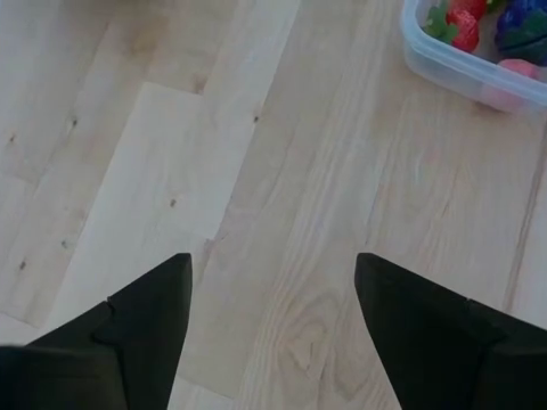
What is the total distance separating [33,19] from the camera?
28.4 cm

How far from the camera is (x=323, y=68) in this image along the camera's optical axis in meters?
0.272

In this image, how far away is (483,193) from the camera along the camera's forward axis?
254 millimetres

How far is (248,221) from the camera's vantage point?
253mm

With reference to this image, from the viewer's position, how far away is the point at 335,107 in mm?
267

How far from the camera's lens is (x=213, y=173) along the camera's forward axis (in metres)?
0.259

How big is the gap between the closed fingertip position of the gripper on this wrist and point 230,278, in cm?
14.2

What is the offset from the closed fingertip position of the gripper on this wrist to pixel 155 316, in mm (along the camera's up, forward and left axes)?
(-2, -37, 25)

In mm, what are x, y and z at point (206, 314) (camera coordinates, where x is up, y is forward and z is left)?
(-73, 241, 45)

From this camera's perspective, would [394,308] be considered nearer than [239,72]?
Yes

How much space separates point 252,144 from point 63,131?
14.4 cm

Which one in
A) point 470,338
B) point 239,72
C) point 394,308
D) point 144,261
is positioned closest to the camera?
point 470,338

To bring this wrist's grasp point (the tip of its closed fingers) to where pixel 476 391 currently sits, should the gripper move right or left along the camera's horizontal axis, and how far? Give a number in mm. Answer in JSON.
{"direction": "right", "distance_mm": 32}

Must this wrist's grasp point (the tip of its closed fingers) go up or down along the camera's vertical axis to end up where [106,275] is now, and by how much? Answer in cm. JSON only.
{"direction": "down", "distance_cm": 2.9}

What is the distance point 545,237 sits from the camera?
9.79 inches

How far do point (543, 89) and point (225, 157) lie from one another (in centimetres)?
19.1

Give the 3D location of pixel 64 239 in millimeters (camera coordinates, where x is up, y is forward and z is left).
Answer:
(-25, 251, 150)

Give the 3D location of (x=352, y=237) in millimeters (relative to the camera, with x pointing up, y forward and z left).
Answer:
(-22, 250, -52)

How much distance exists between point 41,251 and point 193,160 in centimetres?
12.7

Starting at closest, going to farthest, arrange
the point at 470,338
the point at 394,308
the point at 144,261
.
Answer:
the point at 470,338 < the point at 394,308 < the point at 144,261

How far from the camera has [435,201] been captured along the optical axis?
0.254m

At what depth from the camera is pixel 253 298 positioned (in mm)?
243

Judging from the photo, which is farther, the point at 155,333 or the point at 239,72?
the point at 239,72

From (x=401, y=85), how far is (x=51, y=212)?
0.876ft

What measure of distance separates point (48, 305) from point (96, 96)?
0.517ft

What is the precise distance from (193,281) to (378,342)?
0.172 m

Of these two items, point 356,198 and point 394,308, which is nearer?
point 394,308
